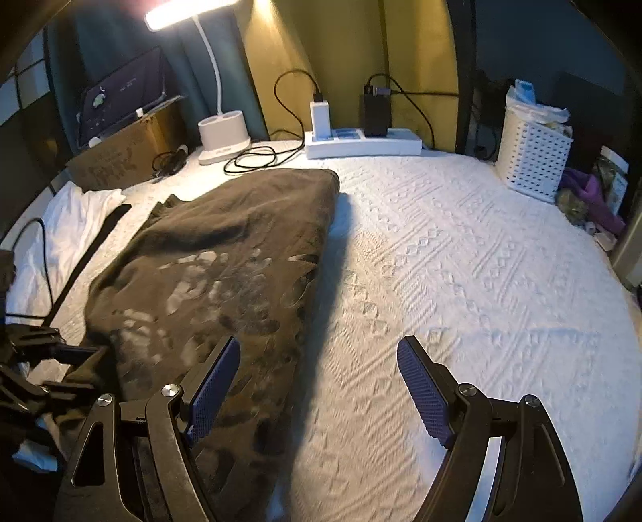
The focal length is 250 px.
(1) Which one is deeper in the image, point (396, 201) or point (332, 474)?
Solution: Point (396, 201)
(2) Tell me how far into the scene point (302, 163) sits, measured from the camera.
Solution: 34.7 centimeters
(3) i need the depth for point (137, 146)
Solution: 32.8 centimeters
